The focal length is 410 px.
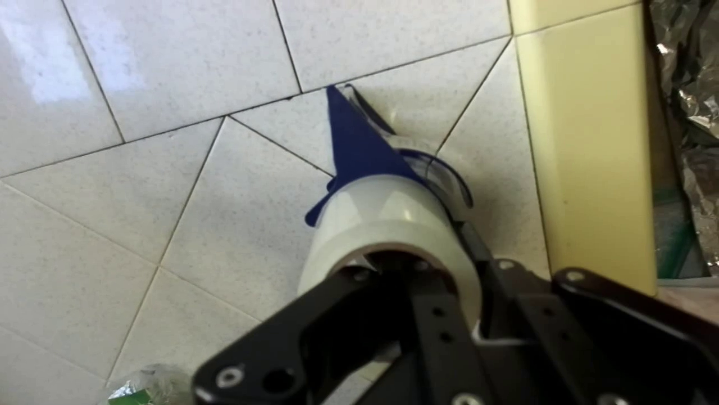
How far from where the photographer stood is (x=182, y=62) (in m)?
0.217

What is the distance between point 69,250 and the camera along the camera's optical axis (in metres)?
0.261

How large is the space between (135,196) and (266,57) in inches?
4.54

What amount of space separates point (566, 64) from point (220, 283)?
0.227 m

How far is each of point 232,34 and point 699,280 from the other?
1.591 feet

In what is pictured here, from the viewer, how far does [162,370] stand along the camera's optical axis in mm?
276

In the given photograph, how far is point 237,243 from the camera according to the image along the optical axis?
24.7cm

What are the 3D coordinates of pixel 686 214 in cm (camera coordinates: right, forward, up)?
(31.5, 40.1, -1.0)

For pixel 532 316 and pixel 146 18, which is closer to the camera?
pixel 532 316

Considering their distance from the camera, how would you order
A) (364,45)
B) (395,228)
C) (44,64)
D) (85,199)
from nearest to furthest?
(395,228), (364,45), (44,64), (85,199)

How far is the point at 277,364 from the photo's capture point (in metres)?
0.087

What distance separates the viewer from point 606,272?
0.737 ft

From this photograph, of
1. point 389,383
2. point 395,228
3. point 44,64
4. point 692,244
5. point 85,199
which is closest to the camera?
point 389,383

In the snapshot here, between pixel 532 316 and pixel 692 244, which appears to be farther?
pixel 692 244

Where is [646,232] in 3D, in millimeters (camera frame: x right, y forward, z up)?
(148, 215, -15)

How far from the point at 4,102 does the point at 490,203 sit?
0.279 m

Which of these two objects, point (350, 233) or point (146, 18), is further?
point (146, 18)

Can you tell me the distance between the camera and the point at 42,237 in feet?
0.854

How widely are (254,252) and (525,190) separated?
158 mm

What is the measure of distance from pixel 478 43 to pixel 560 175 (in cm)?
7.8

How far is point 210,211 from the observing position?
0.242 metres

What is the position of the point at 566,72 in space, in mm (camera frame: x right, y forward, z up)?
(97, 196, 62)

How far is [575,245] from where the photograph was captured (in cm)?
22.2
